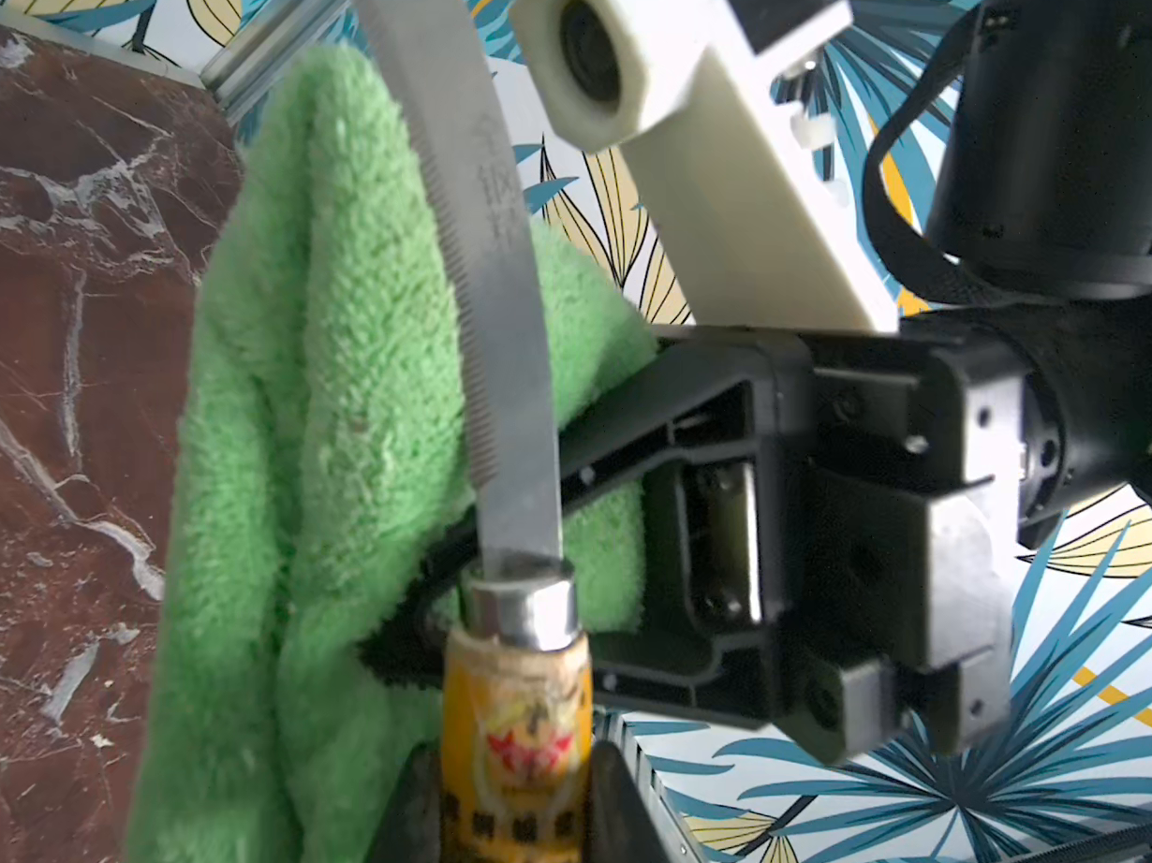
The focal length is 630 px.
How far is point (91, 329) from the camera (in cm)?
34.8
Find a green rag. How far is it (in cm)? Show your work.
Location: (369, 391)
Edges: (175, 501), (439, 535)
Size in pixels = √((439 − 175)² + (535 − 501)²) = 266 px
Actual size ≈ 3.7 cm
Distance from the camera = focal length × actual size / size in pixels = 630 × 3.7 / 266 = 8.8 cm
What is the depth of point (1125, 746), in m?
0.571
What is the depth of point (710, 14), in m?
0.105
